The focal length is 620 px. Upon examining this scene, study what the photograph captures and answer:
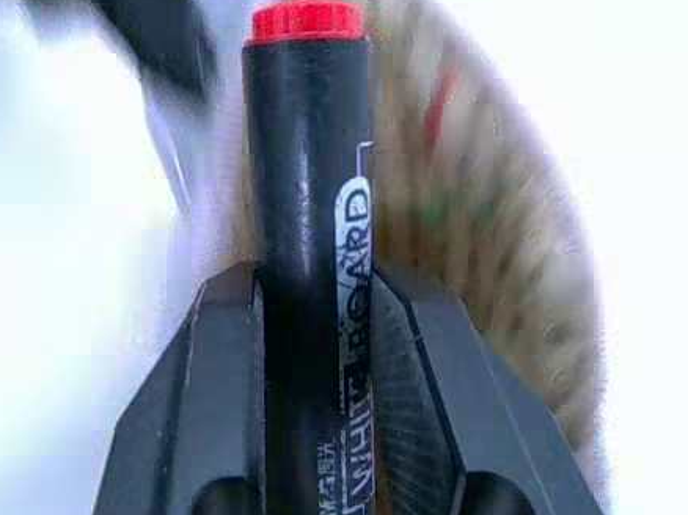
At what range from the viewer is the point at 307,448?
0.098 m

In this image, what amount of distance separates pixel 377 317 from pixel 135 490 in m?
0.045

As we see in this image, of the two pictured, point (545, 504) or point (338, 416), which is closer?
point (545, 504)

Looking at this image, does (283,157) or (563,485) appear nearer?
(563,485)

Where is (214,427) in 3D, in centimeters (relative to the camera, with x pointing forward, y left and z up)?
(6.1, 1.3, -1.7)

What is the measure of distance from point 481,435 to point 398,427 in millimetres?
20

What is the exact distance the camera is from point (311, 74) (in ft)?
0.281

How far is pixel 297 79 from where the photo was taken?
0.281 feet

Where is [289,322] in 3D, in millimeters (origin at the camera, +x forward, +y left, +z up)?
(93, 8, -10)

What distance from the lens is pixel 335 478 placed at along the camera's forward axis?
0.100m

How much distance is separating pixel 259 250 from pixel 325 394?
2.4 cm

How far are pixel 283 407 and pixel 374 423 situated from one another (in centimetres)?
1.6

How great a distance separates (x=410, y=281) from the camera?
0.089 metres

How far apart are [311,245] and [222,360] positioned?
2.7 cm

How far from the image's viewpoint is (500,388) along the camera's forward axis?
69 mm

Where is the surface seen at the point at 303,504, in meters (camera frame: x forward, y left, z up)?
(0.100, 0.007, -0.040)

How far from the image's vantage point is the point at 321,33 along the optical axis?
8.6cm

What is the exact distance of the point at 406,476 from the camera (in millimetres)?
77

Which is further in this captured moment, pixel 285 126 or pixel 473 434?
pixel 285 126

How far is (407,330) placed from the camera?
0.077 metres
